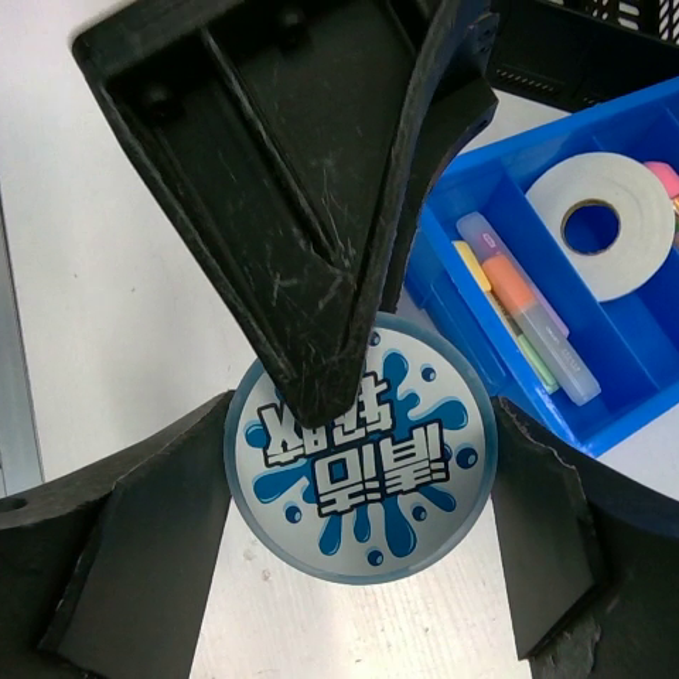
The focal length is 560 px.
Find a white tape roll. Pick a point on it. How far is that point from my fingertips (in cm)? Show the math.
Where the fingertips would meet: pixel (364, 409), depth: about 14.9 cm
White tape roll: pixel (611, 180), depth: about 39.2 cm
Forward = object depth - fingertip depth = 39.2 - 14.9 = 24.3 cm
Right of the fingertips: about 16.6 cm
Down from the fingertips: about -13.6 cm
Total distance = sqrt(forward^2 + right^2 + down^2) = sqrt(24.3^2 + 16.6^2 + (-13.6)^2) = 32.4 cm
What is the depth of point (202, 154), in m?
0.112
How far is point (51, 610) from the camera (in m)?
0.063
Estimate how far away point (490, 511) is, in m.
0.359
